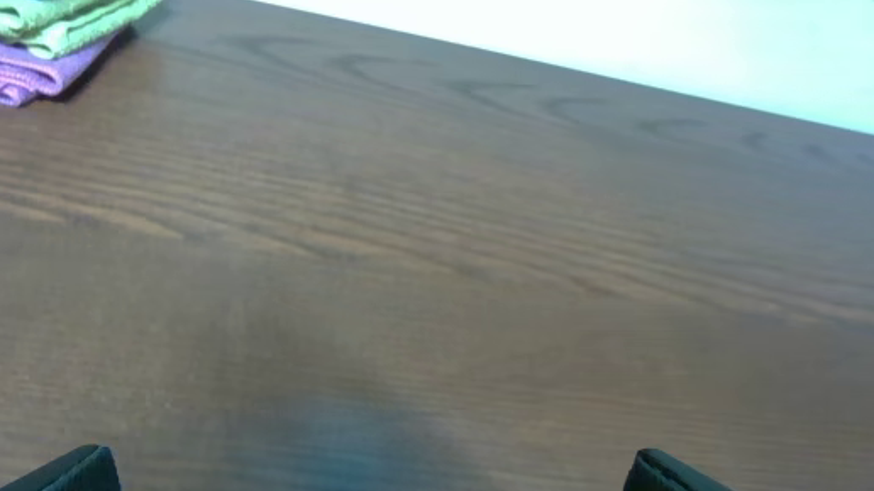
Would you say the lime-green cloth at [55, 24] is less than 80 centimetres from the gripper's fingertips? Yes.
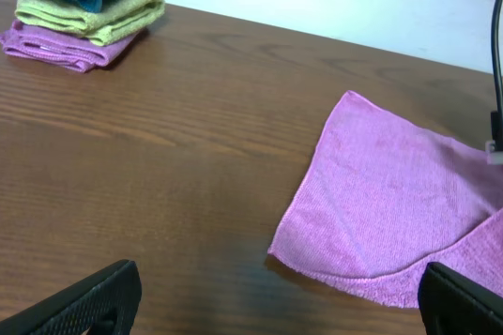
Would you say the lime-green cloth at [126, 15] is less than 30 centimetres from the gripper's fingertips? No.
